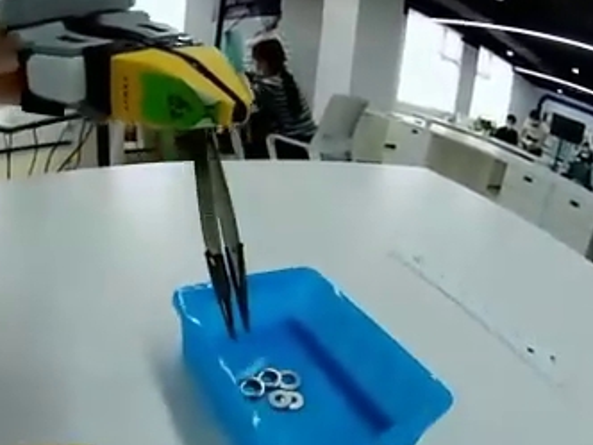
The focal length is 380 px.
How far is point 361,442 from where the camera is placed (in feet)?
0.700

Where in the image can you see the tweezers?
[222, 249]

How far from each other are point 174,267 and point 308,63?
4841 millimetres

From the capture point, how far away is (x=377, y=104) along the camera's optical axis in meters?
4.418

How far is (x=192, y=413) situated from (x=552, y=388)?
1.118 ft

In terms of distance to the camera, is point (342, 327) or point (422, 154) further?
point (422, 154)

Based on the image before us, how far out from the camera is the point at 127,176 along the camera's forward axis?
25.27 inches

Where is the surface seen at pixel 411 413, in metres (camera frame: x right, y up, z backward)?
(0.079, -0.119, -0.215)

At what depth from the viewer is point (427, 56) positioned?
495.6cm

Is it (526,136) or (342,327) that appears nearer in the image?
(342,327)

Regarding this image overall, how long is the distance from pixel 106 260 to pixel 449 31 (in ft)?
20.228

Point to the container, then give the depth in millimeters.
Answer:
(379, 381), 242 millimeters

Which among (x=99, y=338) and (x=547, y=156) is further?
(x=547, y=156)

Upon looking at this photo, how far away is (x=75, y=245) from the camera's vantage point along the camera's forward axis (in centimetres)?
38.4

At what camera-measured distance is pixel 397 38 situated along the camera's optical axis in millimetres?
4215

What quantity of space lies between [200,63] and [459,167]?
331.7cm

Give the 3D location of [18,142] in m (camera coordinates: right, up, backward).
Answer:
(-3.009, 1.042, -3.320)

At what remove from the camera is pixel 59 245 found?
376mm

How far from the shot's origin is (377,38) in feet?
13.358
